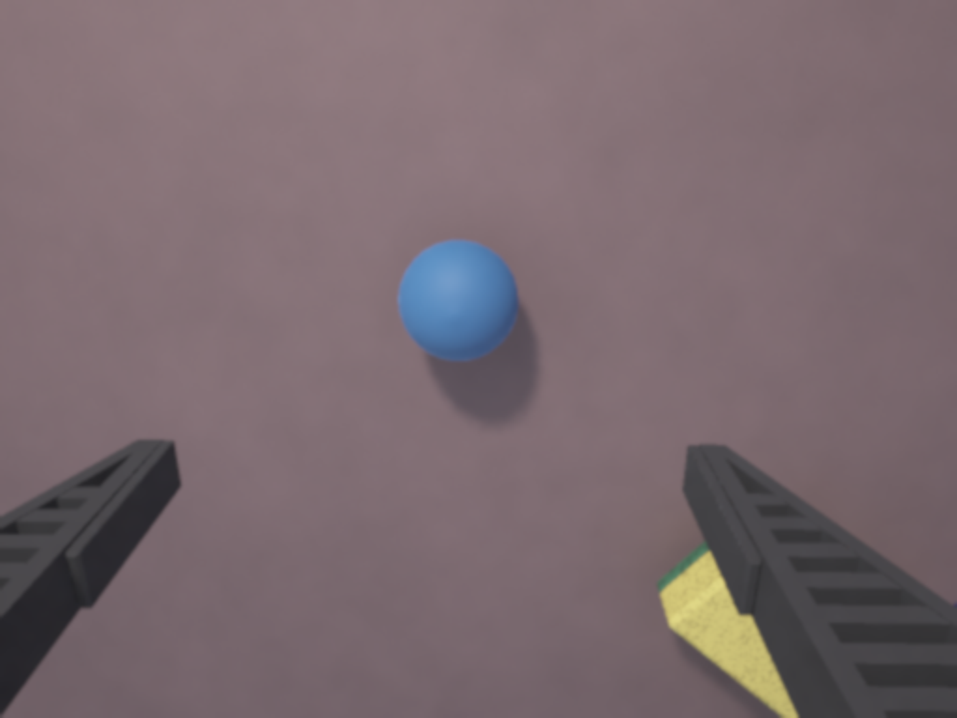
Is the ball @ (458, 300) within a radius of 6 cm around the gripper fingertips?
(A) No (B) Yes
(A) No
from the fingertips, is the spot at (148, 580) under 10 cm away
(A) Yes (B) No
(B) No
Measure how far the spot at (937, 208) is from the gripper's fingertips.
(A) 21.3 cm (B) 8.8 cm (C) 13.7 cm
(A) 21.3 cm
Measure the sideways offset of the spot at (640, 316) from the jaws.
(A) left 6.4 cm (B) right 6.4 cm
(B) right 6.4 cm
